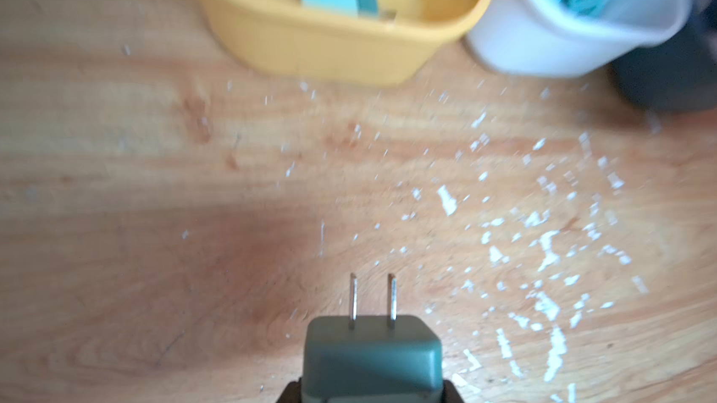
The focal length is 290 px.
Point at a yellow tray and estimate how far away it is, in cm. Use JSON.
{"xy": [289, 39], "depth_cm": 13.5}
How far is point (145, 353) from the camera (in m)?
0.14
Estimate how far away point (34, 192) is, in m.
0.14
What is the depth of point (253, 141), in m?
0.17
